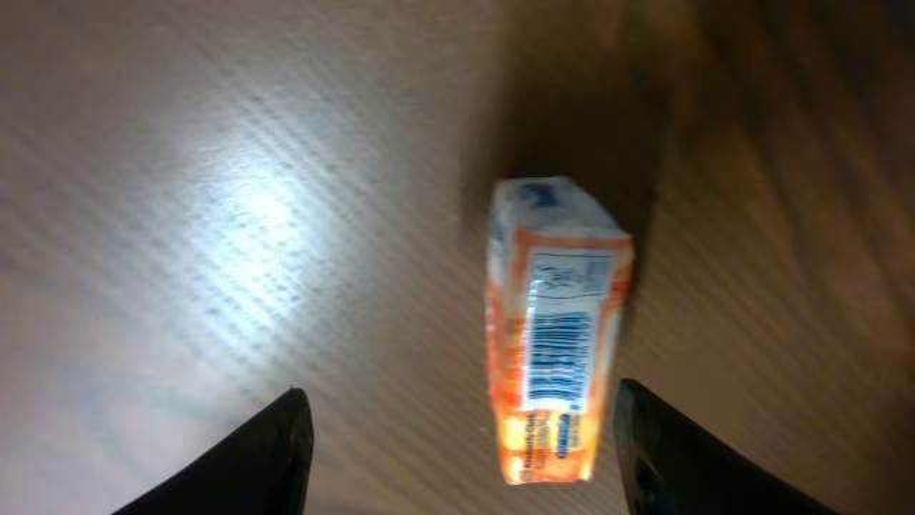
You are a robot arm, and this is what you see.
To pick up the barcode at x=561, y=329, how wide is it across? Tell me briefly.
Close to 1.4 centimeters.
Checking: how far is the orange Kleenex packet from my camera right now? Tell me briefly.
Looks like 10.0 centimeters.
In this picture, how far from the camera is the barcode at x=561, y=329? Tell me briefly.
Approximately 10.7 centimeters.
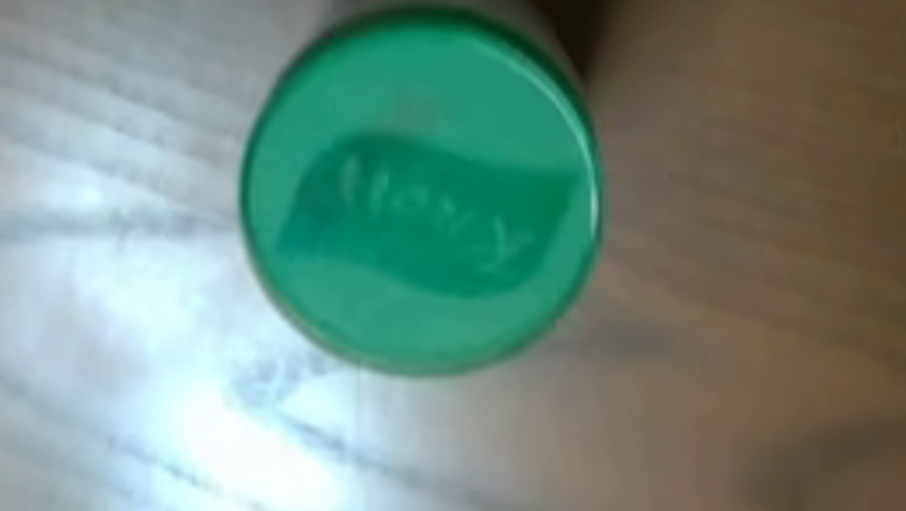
To pick up the green round lid, how wide is it across? Tell me briefly.
Close to 6.1 centimeters.
Checking: how far is the green round lid from my camera right now? Tell me briefly.
Looks like 19.3 centimeters.
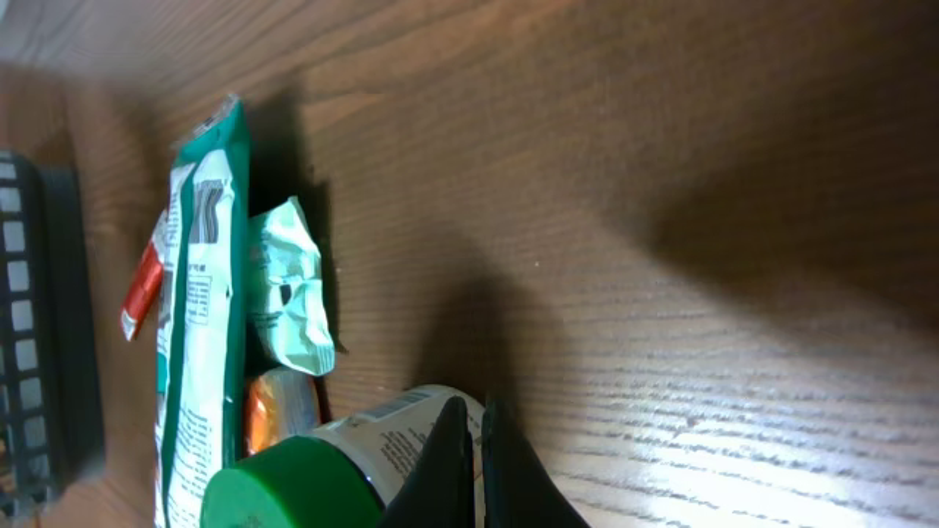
To pick up the packet at x=285, y=279, how wide is it across? Tell me briefly.
Close to 3.6 centimeters.
Checking: how far is the green-lidded jar at x=320, y=481 from my camera right now? Tell me briefly.
Looks like 11.5 centimeters.
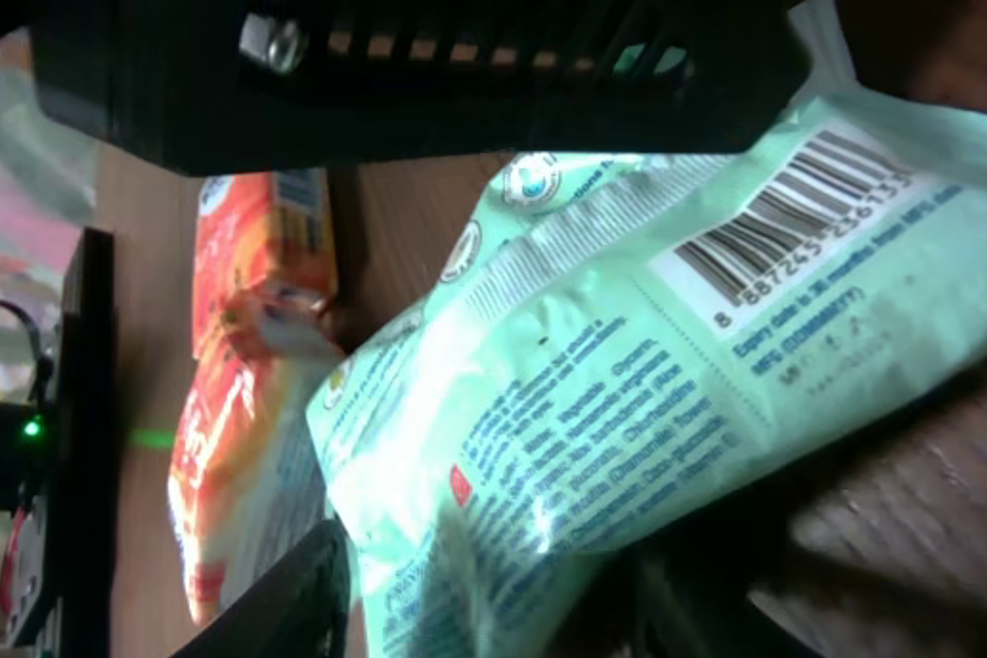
Checking: how far is the packet at x=691, y=326 from my camera right now? Tell me briefly.
Looks like 7.5 centimeters.
